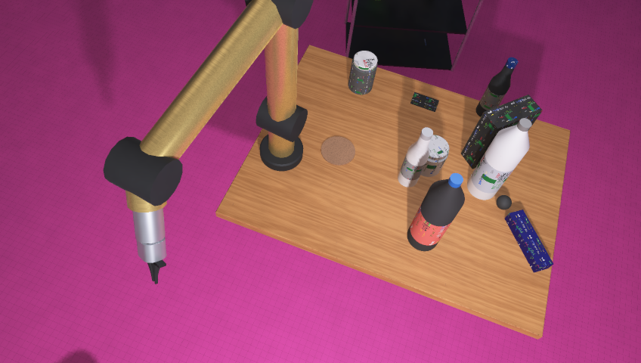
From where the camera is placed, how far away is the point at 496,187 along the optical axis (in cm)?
141.0

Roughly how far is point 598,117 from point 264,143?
1.926 m

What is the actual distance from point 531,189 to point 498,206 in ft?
0.468

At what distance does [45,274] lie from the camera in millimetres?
1928

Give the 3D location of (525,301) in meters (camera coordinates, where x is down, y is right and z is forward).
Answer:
(0.316, 0.541, 1.319)

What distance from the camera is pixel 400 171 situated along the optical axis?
1457 mm

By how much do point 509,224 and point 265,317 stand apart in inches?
38.16

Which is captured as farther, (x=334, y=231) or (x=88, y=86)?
(x=88, y=86)

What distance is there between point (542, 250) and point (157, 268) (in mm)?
994

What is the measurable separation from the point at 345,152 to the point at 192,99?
0.665 m

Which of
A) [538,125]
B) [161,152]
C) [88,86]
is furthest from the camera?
[88,86]

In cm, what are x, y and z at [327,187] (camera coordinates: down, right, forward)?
(1.6, 2.1, 145.5)

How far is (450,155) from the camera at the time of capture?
1546 millimetres

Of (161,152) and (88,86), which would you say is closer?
(161,152)

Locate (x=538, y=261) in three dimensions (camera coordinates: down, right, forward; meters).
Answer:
(0.214, 0.585, 1.343)

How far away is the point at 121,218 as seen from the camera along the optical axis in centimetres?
207.0

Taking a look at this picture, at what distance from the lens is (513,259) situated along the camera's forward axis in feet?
4.527

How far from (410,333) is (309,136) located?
895 millimetres

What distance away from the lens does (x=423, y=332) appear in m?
1.920

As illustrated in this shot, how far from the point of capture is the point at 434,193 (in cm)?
117.7

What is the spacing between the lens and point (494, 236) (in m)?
1.412

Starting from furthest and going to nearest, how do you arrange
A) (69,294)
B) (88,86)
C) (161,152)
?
(88,86), (69,294), (161,152)
